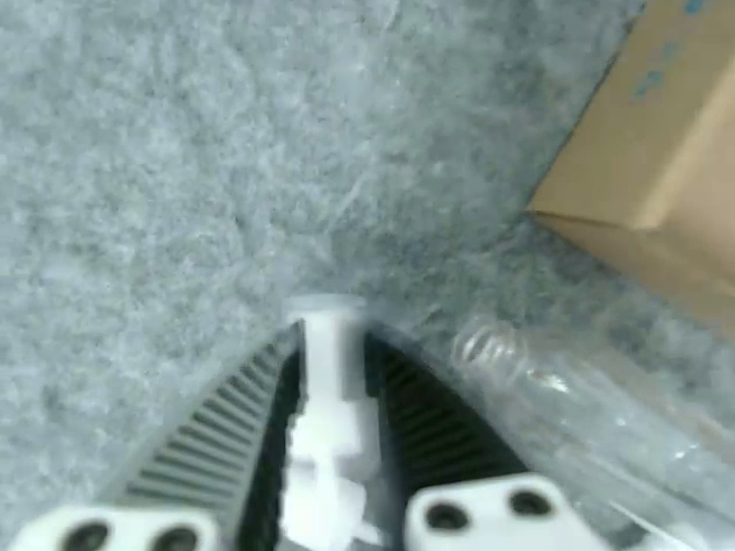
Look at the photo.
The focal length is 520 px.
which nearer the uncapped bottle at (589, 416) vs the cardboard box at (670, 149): the cardboard box
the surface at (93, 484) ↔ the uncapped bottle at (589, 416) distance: 15.5 cm
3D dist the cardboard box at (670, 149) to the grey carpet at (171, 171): 13.0 cm
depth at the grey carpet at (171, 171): 15.5 cm
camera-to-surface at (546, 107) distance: 16.4 cm
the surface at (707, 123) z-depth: 11.0 cm
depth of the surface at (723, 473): 17.3 cm
